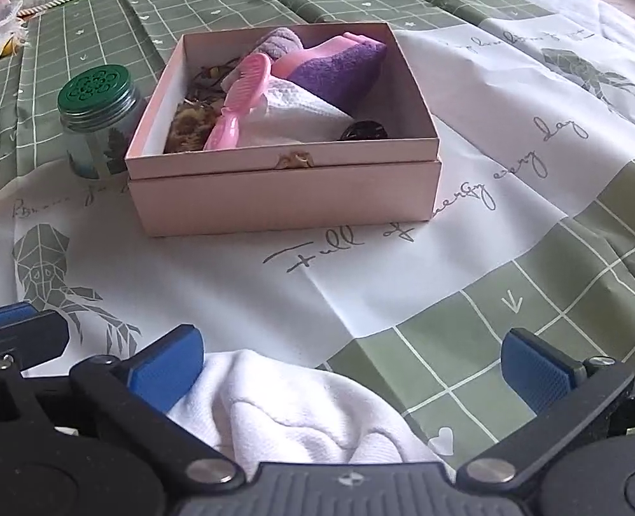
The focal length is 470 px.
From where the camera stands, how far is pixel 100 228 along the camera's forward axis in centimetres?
33.9

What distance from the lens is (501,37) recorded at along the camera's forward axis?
0.51 metres

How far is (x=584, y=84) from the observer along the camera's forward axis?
43.5 cm

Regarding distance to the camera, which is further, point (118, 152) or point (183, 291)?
point (118, 152)

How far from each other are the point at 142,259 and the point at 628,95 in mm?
506

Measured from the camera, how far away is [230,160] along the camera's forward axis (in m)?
0.28

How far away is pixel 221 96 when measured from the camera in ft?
1.35

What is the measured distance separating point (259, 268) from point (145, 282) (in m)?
0.08

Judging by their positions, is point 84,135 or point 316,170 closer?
point 316,170

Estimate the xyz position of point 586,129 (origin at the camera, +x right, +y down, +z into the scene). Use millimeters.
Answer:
(221, -104, 336)

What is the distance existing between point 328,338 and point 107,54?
1.635ft

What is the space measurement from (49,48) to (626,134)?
74.6cm

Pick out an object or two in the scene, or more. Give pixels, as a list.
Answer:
- crumpled white cloth [293, 414]

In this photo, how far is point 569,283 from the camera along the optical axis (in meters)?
0.28

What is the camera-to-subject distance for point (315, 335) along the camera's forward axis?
26.9 cm

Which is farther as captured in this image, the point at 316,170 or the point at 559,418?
the point at 316,170

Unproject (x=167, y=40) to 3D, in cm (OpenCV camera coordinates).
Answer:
(-19.8, -27.5, 54.4)

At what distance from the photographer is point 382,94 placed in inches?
15.50
